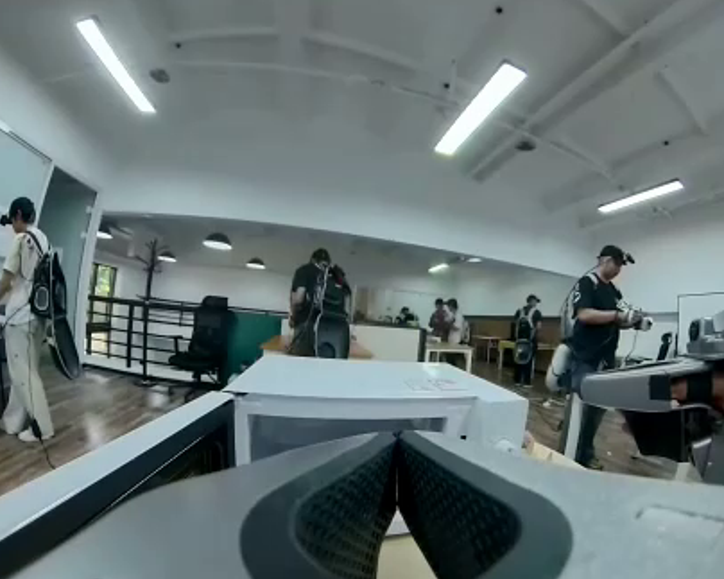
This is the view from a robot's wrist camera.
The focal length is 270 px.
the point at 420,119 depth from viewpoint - 313 cm.
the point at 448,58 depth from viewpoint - 217 cm.
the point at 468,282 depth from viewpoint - 516 cm.
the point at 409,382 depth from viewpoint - 44 cm.
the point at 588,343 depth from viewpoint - 163 cm.
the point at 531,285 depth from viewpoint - 488 cm.
